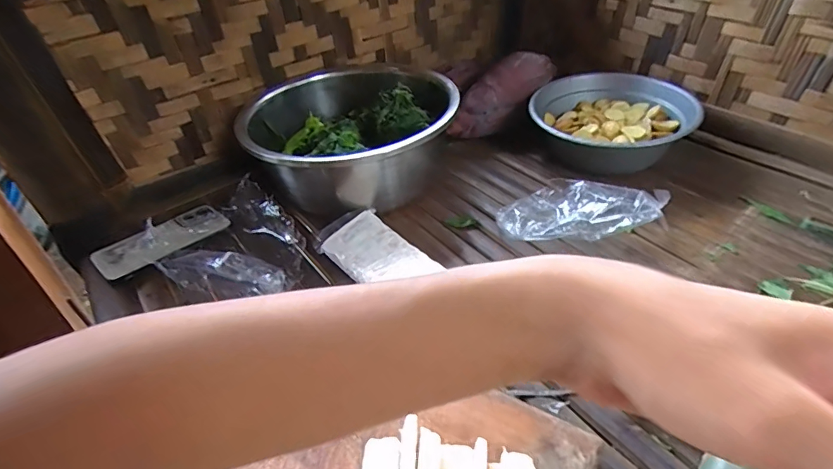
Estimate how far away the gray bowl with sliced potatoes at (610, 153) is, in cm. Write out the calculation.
Edge pixels: (527, 111), (704, 111)
True size ≈ 28.4 cm
Apparent size = 704 - 527 = 177 px
Focal length ≈ 460 px
Depth = focal length × true size / apparent size = 460 × 28.4 / 177 = 73.8 cm
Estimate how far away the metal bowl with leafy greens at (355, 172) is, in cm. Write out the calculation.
Edge pixels: (232, 127), (457, 109)
True size ≈ 34.0 cm
Apparent size = √((457 - 232)² + (127 - 109)²) = 226 px
Depth = focal length × true size / apparent size = 460 × 34.0 / 226 = 69.2 cm
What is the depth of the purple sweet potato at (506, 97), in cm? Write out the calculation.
Edge pixels: (446, 132), (555, 66)
True size ≈ 21.7 cm
Apparent size = √((555 - 446)² + (132 - 66)²) = 127 px
Depth = focal length × true size / apparent size = 460 × 21.7 / 127 = 78.6 cm
